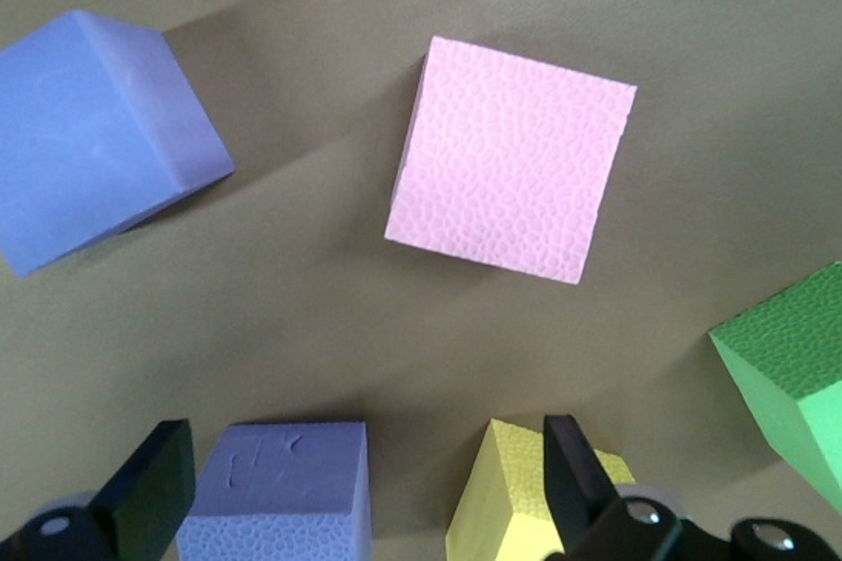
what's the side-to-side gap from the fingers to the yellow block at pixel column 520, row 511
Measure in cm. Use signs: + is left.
-4.9
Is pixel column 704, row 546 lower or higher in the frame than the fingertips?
Lower.
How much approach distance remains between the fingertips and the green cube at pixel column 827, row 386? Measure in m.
0.022
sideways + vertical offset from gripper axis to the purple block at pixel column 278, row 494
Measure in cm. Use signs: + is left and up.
+3.5, -4.6
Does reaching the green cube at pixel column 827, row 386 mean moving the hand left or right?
right
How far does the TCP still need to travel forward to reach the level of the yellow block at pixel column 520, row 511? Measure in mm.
31
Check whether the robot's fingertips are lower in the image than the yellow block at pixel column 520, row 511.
No.
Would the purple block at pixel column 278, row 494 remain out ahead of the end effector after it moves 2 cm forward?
Yes.
